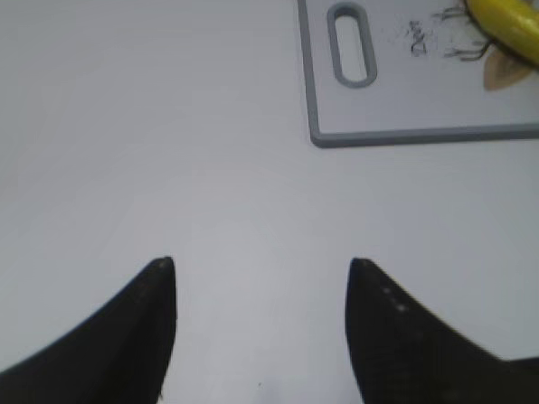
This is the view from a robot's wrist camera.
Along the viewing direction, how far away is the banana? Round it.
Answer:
The camera is 0.40 m from the banana.
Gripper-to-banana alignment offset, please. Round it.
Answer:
0.22 m to the right and 0.07 m up in the gripper's frame.
